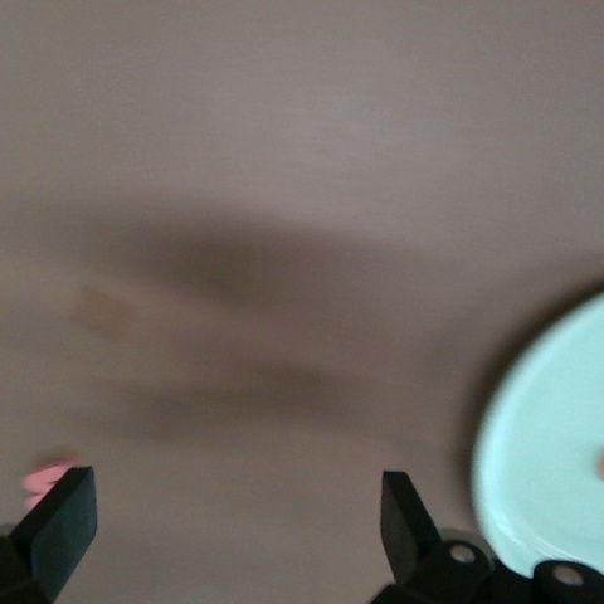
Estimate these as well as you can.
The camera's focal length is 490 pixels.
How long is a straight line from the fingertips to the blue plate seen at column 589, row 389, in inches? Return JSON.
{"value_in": 7.7}
